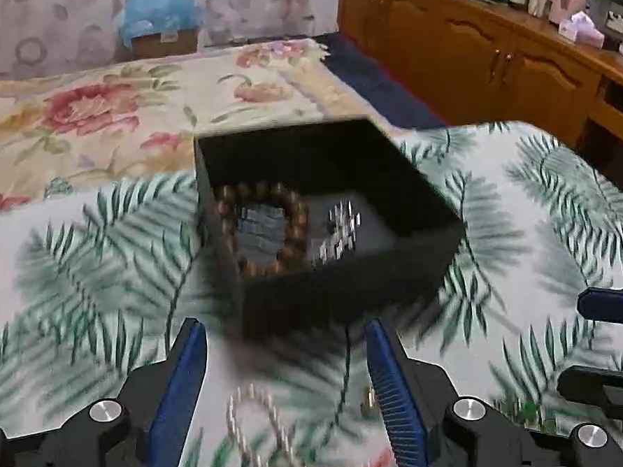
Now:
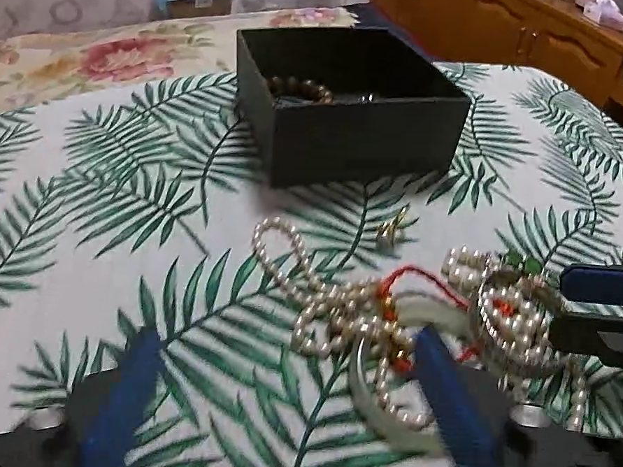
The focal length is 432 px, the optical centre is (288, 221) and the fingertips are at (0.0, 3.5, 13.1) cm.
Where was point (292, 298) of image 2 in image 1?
out of view
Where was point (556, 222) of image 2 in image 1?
[554, 340]
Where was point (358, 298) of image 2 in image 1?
out of view
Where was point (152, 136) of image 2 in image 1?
[107, 271]
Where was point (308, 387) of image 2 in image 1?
out of view
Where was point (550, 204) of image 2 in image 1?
[547, 317]
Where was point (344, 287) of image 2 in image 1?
out of view
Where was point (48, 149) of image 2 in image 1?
out of view
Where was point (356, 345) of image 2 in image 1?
out of view
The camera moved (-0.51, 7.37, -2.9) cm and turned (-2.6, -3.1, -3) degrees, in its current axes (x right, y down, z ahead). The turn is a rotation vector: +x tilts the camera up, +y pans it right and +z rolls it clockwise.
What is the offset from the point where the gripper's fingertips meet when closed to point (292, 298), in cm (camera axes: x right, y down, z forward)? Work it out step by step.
Match in image 1: out of view, so can't triangulate
Estimated depth ≈ 19.9 cm
Right of the camera = (x − centre x) × depth / focal length = (292 − 288) × 19.9 / 432 = 0.2 cm
Down from the camera = (y − centre y) × depth / focal length = (298 − 221) × 19.9 / 432 = 3.5 cm
Offset = (right, down, depth) − fingertips = (0.2, 3.5, 19.9) − (0.0, 3.5, 13.1) = (0.2, 0.0, 6.8) cm
Between the fingers? no
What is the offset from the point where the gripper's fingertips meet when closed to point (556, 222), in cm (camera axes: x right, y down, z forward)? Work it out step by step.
Match in image 1: (554, 340)
Lens distortion: too large to triangulate
Estimated depth ≈ 25.3 cm
Right of the camera ≈ 18.3 cm
Down from the camera ≈ 0.1 cm
Offset = (right, down, depth) − fingertips = (18.3, 0.1, 25.3) − (0.0, 3.5, 13.1) = (18.3, -3.4, 12.2) cm
Between the fingers? no
